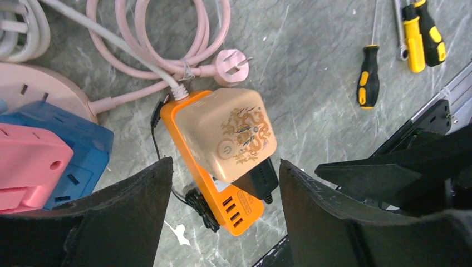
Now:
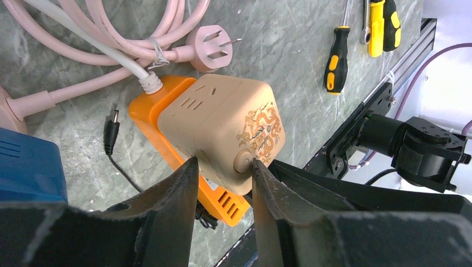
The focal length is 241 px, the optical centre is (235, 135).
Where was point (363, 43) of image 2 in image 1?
[400, 59]
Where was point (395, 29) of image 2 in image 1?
[436, 43]
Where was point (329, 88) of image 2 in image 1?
[361, 102]
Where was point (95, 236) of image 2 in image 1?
on the gripper
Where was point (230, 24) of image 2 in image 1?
[257, 48]
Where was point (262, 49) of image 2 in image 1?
[288, 68]
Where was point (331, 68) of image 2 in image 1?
[361, 83]
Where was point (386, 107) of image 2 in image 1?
[443, 125]
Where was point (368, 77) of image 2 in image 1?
[414, 93]
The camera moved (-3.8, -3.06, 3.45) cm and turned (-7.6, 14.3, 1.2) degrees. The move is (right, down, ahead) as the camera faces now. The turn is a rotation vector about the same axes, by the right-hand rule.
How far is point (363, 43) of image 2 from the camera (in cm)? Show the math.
Same point in image 1: (400, 59)
Lens distortion: small
Without the rotation = (400, 59) rotated by (7.6, -14.3, -1.2) degrees = (327, 32)
Disparity in x = 327 - 363 = -36 px
Pixels from centre = 327 - 235 = 92 px
Depth = (focal length · move right - pixels from centre · move ahead) / disparity = (241 · (-3.8) - 92 · 3.45) / (-36) = (-915.8 - 317.4) / (-36) = -1233.2 / (-36) = 34.3 cm
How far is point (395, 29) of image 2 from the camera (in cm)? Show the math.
Same point in image 1: (436, 43)
Lens distortion: small
Without the rotation = (436, 43) rotated by (7.6, -14.3, -1.2) degrees = (356, 19)
Disparity in x = 356 - 395 = -39 px
Pixels from centre = 356 - 235 = 121 px
Depth = (focal length · move right - pixels from centre · move ahead) / disparity = (241 · (-3.8) - 121 · 3.45) / (-39) = (-915.8 - 417.45) / (-39) = -1333.25 / (-39) = 34.2 cm
